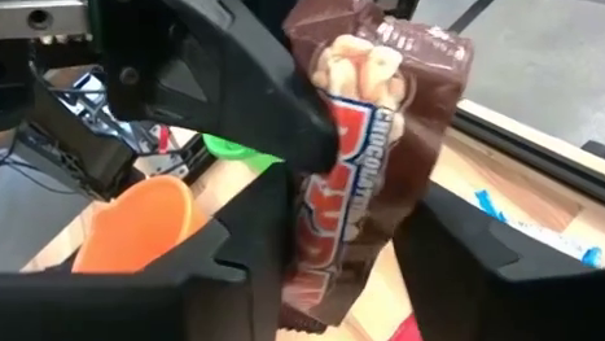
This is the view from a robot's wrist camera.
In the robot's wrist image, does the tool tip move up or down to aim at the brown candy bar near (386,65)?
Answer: Needs to go up.
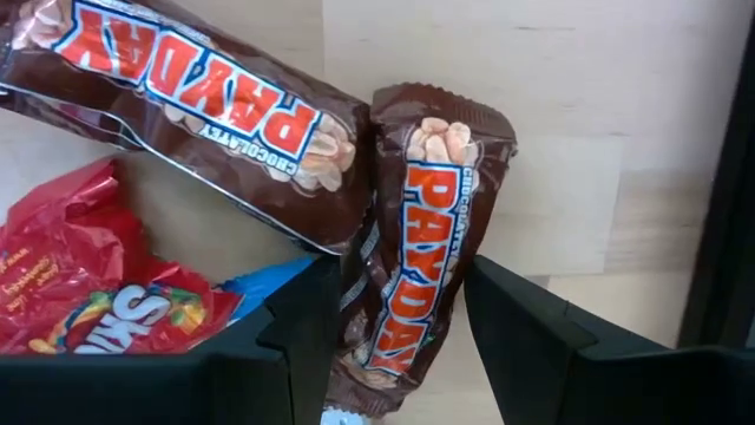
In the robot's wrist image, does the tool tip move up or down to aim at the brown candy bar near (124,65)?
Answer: Needs to go up.
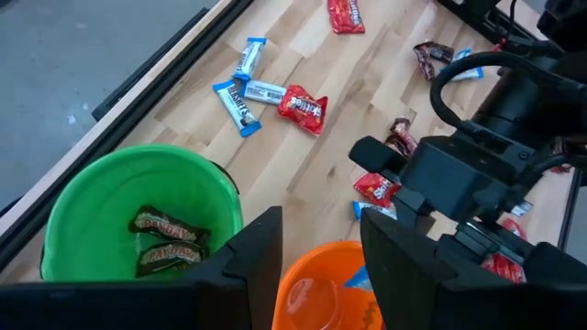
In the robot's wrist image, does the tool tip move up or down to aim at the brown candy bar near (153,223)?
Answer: Needs to go down.
